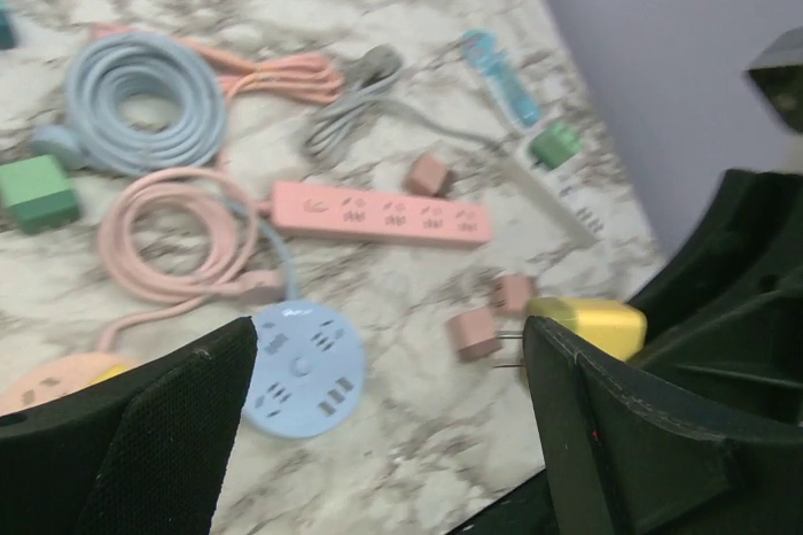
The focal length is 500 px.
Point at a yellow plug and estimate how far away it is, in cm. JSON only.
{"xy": [603, 322], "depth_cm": 20.1}
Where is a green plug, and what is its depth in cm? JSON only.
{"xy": [32, 185], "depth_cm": 34.5}
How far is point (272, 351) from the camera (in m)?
0.39
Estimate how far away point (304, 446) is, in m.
0.40
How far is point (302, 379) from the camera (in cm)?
38.9
